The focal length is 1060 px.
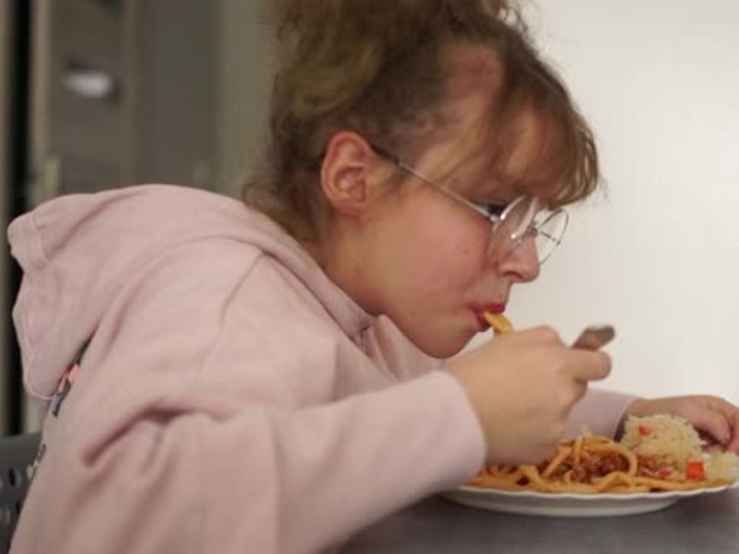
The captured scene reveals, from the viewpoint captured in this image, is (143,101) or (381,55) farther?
(143,101)

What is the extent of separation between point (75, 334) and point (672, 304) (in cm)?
62

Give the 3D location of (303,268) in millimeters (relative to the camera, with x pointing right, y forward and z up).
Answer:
(-48, 760, 6)

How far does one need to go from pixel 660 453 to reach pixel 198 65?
79.7 inches

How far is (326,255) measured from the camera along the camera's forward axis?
0.87 meters

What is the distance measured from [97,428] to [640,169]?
69cm

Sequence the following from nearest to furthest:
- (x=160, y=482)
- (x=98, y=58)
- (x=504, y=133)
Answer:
(x=160, y=482)
(x=504, y=133)
(x=98, y=58)

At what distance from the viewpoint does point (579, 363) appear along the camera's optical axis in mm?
646

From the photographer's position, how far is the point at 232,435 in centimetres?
56

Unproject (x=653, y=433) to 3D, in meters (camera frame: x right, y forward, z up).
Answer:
(0.21, 0.77, -0.11)

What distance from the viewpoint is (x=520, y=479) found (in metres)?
0.71

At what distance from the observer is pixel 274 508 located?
21.8 inches

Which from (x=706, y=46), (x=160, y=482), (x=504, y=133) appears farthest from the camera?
(x=706, y=46)

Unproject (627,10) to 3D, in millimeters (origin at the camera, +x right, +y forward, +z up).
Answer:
(264, 1078, 273)

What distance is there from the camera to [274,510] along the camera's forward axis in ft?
1.82

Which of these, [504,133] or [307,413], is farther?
[504,133]

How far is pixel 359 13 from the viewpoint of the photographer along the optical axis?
83 cm

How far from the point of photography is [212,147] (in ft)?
8.64

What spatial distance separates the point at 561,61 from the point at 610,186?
0.14m

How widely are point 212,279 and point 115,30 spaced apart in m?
1.87

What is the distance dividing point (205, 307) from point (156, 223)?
0.40ft

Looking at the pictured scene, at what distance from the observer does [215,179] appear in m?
2.58
